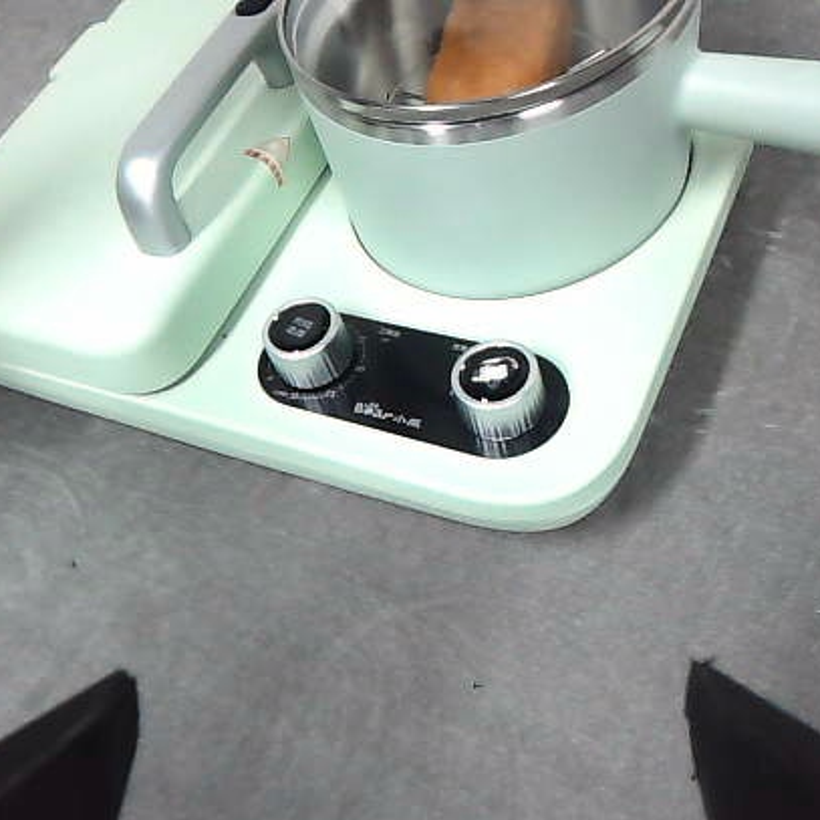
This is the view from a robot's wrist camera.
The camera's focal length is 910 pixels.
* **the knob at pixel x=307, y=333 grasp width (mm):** 32
